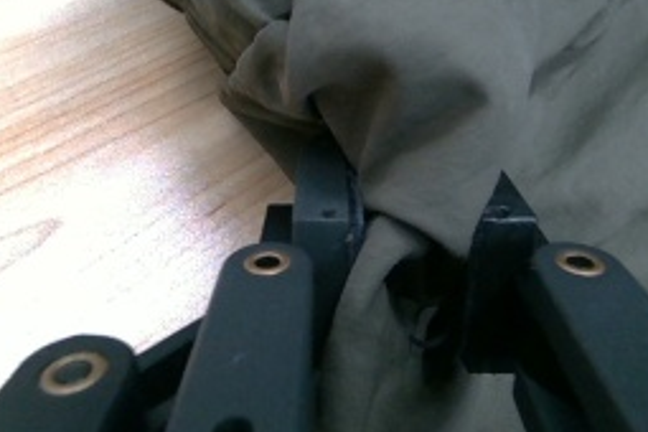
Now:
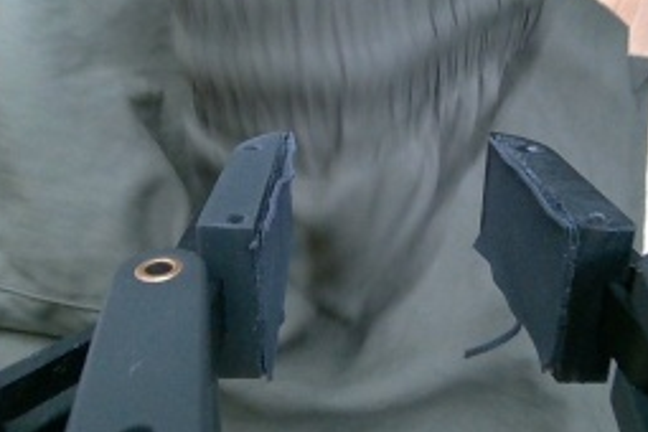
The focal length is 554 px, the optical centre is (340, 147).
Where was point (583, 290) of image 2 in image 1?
on the gripper
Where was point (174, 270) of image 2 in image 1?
on the gripper
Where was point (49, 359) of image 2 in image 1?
on the gripper
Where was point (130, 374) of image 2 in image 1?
on the gripper
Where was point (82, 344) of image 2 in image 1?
on the gripper
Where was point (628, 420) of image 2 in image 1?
on the gripper
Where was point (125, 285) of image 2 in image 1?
on the gripper
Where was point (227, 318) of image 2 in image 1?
on the gripper
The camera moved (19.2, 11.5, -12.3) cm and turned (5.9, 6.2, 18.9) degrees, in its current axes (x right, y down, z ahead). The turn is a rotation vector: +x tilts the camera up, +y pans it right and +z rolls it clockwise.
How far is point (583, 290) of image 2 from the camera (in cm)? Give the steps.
Match in image 1: it moves with the camera, so can't triangulate
Estimated depth ≈ 7.3 cm
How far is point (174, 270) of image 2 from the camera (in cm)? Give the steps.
Match in image 1: it moves with the camera, so can't triangulate
Estimated depth ≈ 6.9 cm
